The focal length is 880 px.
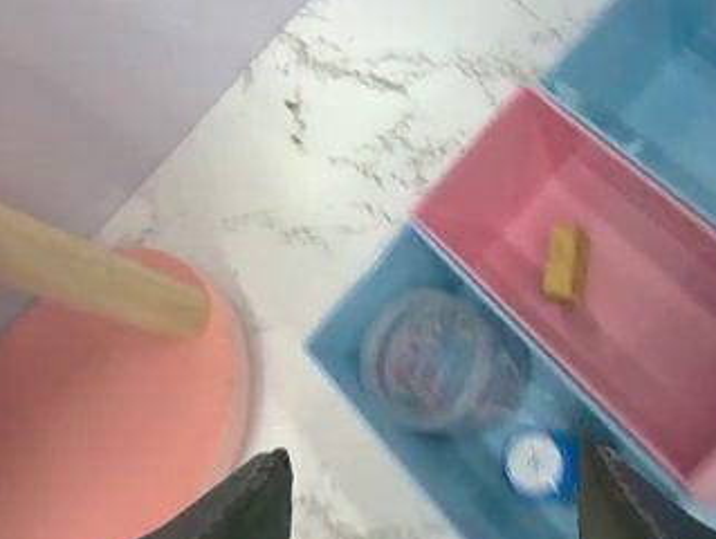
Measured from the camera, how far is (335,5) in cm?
53.9

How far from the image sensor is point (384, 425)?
36.4 cm

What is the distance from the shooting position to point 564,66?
36.7cm

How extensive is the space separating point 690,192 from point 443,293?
0.122 meters

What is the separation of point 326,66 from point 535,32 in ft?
0.418

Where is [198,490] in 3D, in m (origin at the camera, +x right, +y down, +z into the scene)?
(-0.080, 0.112, 0.446)

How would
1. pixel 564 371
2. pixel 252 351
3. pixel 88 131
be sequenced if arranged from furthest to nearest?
1. pixel 88 131
2. pixel 252 351
3. pixel 564 371

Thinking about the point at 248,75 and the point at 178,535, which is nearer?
the point at 178,535

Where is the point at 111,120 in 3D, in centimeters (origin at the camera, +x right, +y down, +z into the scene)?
(-14.2, -8.5, 53.6)

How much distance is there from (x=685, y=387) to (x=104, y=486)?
308mm

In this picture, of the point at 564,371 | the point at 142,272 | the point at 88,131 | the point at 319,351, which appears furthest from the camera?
the point at 88,131

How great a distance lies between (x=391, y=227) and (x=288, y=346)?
8.5 centimetres

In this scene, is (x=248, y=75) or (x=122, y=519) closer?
(x=122, y=519)

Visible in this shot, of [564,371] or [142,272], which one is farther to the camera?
[142,272]

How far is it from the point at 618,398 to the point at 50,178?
35.3 centimetres

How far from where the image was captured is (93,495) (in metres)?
0.481

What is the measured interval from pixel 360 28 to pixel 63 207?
21.0cm

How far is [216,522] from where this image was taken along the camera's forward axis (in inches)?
4.16

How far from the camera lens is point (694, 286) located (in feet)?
1.229

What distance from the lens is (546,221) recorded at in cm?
42.1

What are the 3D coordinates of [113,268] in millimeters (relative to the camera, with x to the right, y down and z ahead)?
(-113, 1, 423)

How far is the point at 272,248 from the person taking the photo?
50.7 centimetres

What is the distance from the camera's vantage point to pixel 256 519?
0.390ft
